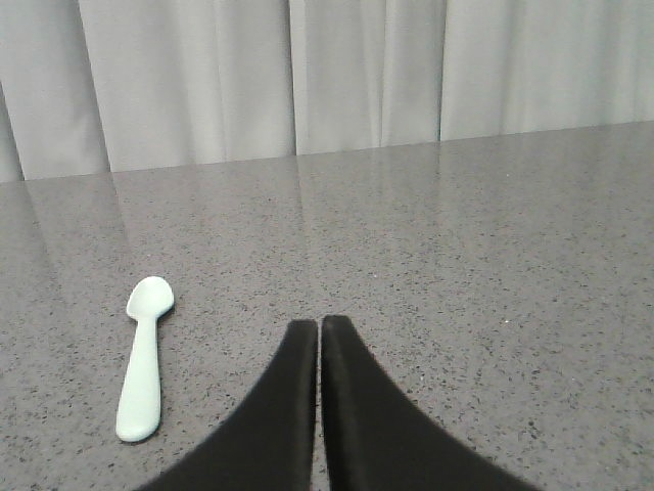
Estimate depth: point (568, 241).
The range from the camera to point (568, 241) is 438 mm.
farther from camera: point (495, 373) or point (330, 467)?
Of the pair point (495, 373) and point (330, 467), the one farther out is point (495, 373).
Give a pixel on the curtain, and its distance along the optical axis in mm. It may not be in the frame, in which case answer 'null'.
(204, 83), 728 mm
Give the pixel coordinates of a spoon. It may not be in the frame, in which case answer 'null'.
(143, 359)
